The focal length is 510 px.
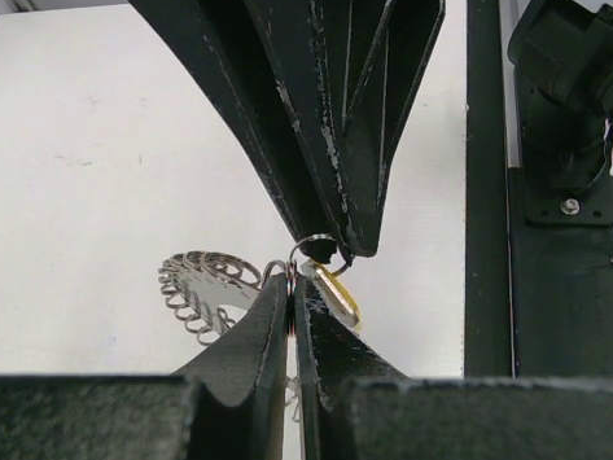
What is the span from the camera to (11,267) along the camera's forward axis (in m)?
0.52

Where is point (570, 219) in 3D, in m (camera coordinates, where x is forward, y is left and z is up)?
(0.425, -0.220, 0.009)

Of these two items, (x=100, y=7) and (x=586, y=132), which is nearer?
(x=586, y=132)

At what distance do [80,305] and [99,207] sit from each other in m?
0.11

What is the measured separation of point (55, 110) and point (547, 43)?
1.841 feet

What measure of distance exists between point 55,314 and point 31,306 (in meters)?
0.03

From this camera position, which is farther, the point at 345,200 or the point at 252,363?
the point at 345,200

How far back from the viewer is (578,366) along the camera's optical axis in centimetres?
37.0

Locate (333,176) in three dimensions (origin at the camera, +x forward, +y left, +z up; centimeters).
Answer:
(13.2, -0.7, 1.4)

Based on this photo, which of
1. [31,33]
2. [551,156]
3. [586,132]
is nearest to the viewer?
[586,132]

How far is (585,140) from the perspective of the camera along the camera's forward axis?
1.417 ft

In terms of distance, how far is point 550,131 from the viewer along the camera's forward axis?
43.4 centimetres

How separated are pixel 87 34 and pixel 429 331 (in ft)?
2.04

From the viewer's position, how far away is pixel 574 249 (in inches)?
16.36

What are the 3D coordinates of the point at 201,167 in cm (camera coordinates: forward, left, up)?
(53.9, 11.2, 6.6)

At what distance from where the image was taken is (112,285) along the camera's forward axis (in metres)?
0.48

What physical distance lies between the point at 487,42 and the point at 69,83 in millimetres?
522

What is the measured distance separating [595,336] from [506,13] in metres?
0.38

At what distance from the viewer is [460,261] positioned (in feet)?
1.44

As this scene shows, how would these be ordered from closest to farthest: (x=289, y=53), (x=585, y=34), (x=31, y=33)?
1. (x=289, y=53)
2. (x=585, y=34)
3. (x=31, y=33)

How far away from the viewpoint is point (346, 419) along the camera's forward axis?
0.116ft

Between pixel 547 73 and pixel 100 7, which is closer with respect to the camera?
pixel 547 73

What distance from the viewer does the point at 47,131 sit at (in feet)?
2.02
